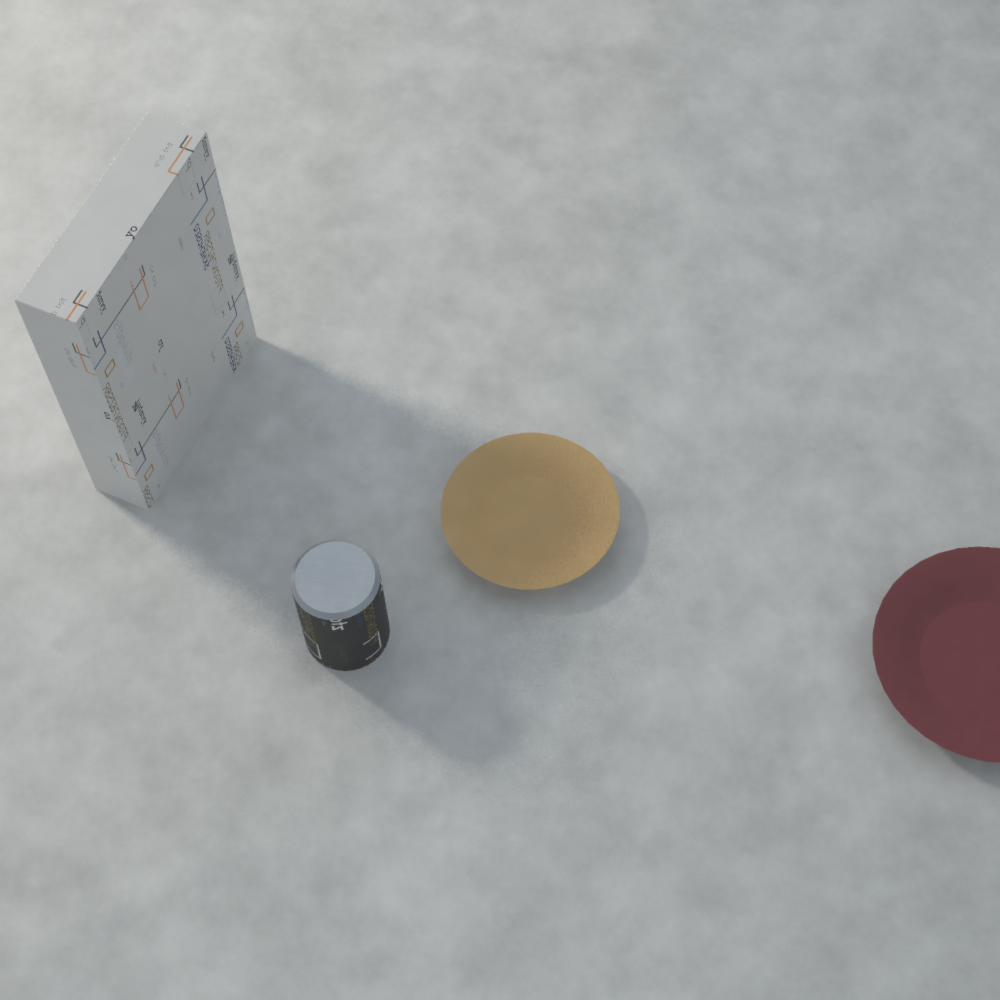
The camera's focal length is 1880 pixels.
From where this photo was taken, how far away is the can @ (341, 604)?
Roughly 5.0 ft
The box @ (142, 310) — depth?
Roughly 5.1 ft
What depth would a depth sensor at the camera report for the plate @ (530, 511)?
Roughly 5.5 ft
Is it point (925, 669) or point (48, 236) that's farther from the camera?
Point (48, 236)
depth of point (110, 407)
Roughly 5.1 ft
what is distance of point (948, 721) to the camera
Roughly 5.2 ft
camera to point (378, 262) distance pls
Roughly 6.0 ft
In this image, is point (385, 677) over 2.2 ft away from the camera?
Yep
